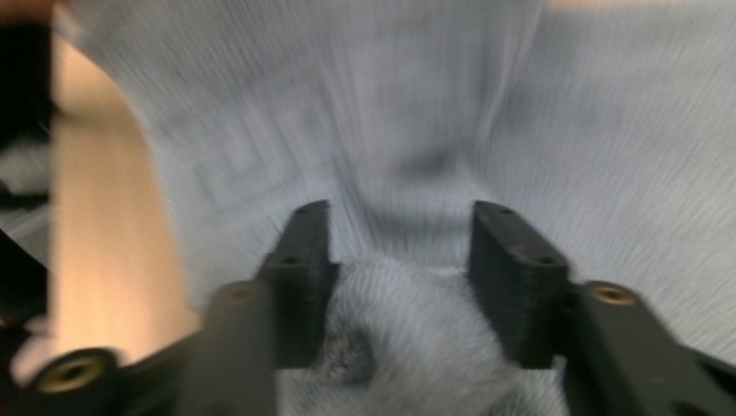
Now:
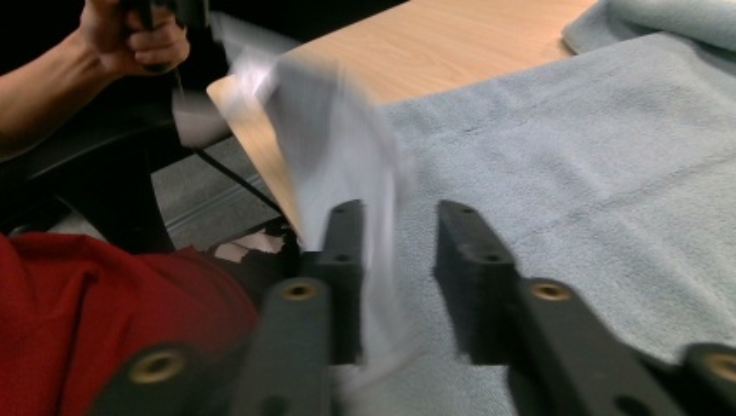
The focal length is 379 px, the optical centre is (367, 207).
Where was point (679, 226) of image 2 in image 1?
out of view
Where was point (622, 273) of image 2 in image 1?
out of view
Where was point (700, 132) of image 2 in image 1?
out of view
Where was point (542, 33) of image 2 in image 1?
out of view
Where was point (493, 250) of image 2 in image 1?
on the gripper
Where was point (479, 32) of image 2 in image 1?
out of view
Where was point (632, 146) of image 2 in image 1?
out of view
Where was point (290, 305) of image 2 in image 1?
on the gripper
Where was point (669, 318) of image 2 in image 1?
out of view
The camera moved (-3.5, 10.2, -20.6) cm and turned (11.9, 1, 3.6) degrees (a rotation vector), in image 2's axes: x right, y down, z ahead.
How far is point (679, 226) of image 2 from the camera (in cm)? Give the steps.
Match in image 1: out of view, so can't triangulate
Estimated depth ≈ 23.8 cm
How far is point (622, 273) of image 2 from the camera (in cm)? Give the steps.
Match in image 1: out of view, so can't triangulate
Estimated depth ≈ 22.4 cm
